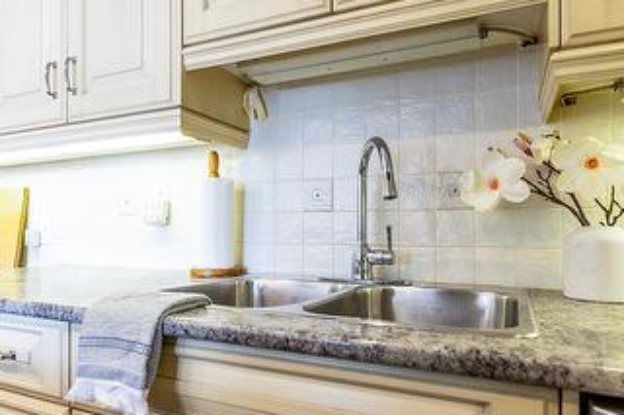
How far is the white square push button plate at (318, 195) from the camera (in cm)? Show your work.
Edge pixels: (318, 178), (318, 211)
Real span ≈ 9.7 cm
Span in pixels = 211 - 178 = 33 px
Focal length ≈ 480 px
Distance from the camera = focal length * real span / span in pixels = 480 * 9.7 / 33 = 141.1 cm
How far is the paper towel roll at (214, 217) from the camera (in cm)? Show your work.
Edge pixels: (214, 177), (214, 267)
Real span ≈ 27.2 cm
Span in pixels = 267 - 177 = 90 px
Distance from the camera = focal length * real span / span in pixels = 480 * 27.2 / 90 = 145.1 cm
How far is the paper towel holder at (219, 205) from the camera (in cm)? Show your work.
Edge pixels: (215, 149), (215, 278)
Real span ≈ 39.2 cm
Span in pixels = 278 - 149 = 129 px
Distance from the camera = focal length * real span / span in pixels = 480 * 39.2 / 129 = 145.9 cm
